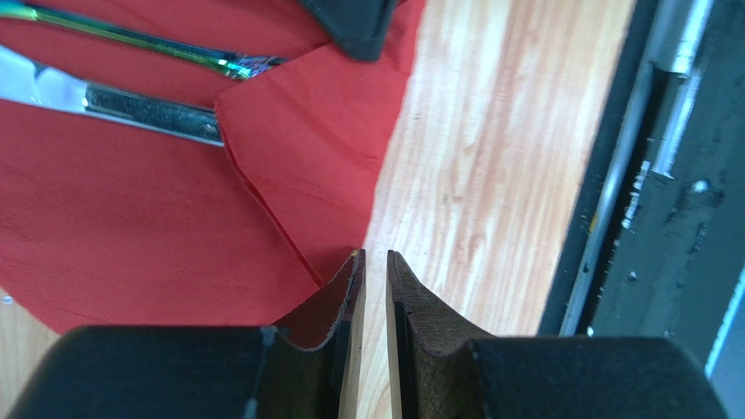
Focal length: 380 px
**Question:** what sideways move puts the gripper in line with the red paper napkin at x=166, y=231?
(A) 0.082 meters to the right
(B) 0.082 meters to the left
**Answer:** (B)

**Question:** Checking alignment with the silver knife at x=37, y=85: does the arm go left or right?
(A) left
(B) right
**Answer:** (A)

**Question:** Distance of the red paper napkin at x=166, y=231 from the lens?
(A) 0.087 meters
(B) 0.249 meters
(C) 0.423 meters
(D) 0.147 meters
**Answer:** (D)

